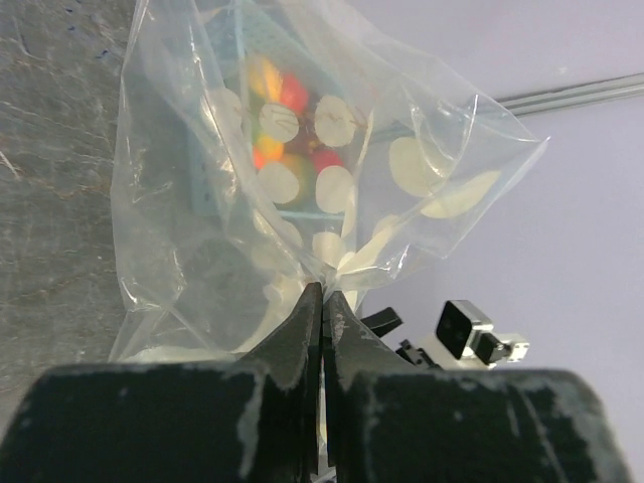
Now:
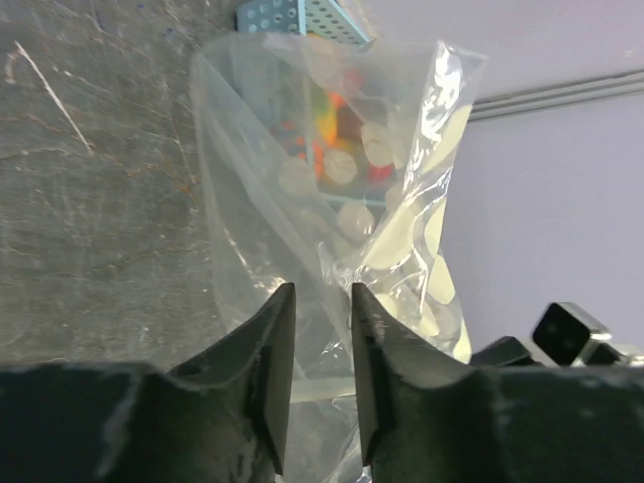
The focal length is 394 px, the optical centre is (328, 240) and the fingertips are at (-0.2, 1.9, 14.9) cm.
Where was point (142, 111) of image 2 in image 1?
[75, 133]
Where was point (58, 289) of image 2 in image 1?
out of view
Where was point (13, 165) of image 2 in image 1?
out of view
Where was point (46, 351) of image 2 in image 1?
out of view
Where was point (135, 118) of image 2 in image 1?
[67, 140]
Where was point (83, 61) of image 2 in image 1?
[7, 86]
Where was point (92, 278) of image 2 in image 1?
[19, 303]
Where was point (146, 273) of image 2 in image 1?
[82, 295]
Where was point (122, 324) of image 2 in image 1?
[55, 349]
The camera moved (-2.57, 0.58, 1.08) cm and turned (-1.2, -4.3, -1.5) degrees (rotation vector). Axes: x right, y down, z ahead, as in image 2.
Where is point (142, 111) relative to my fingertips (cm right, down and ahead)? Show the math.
In image 1: (75, 133)
Lens distortion: small
Without the rotation = (75, 133) rotated by (1.2, 4.3, 1.5) degrees = (116, 123)
Disparity in x = 116 − 142 = -26 px
Pixels from centre = 116 − 328 = -212 px
Depth = (focal length × move right − pixels from centre × move ahead) ÷ disparity = (394 × (-2.57) − (-212) × 1.08) ÷ (-26) = (-1012.58 − (-228.96)) ÷ (-26) = -783.62 ÷ (-26) = 30.1 cm
Right of the camera ≈ -14.3 cm
Down from the camera ≈ -10.0 cm
Offset = (right, down, depth) − fingertips = (-14.3, -10.0, 30.1) − (-0.2, 1.9, 14.9) = (-14.1, -11.9, 15.2) cm
Between the fingers? no
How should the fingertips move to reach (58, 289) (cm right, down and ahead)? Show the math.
In image 1: out of view, so can't triangulate
Estimated depth ≈ 23.1 cm
Right of the camera ≈ -16.0 cm
Down from the camera ≈ 2.9 cm
Offset = (right, down, depth) − fingertips = (-16.0, 2.9, 23.1) − (-0.2, 1.9, 14.9) = (-15.8, 1.0, 8.2) cm
Between the fingers? no
